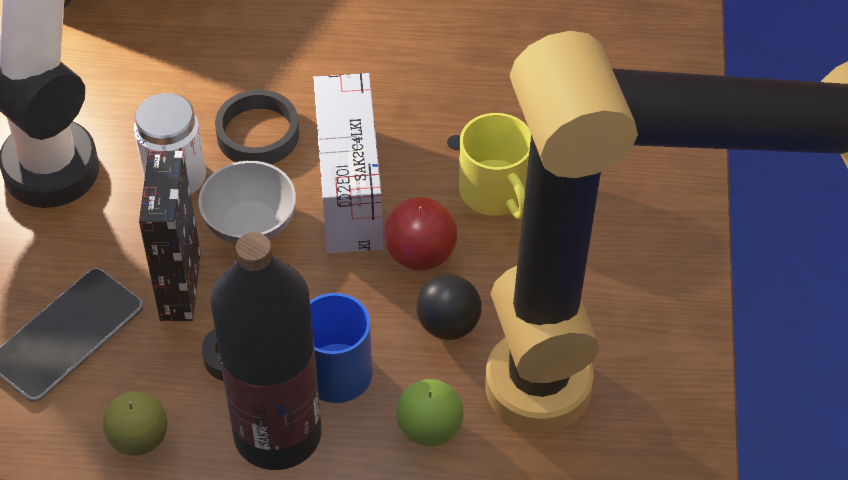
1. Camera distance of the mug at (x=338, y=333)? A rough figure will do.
approx. 6 feet
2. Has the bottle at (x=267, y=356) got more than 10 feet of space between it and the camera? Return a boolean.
false
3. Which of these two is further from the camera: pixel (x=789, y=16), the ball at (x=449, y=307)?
pixel (x=789, y=16)
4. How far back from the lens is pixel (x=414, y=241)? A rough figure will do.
approx. 6 feet
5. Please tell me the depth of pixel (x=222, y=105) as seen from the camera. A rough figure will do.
approx. 7 feet
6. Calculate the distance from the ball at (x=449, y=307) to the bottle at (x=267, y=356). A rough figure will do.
approx. 1 foot
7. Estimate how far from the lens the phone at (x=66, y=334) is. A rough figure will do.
approx. 6 feet
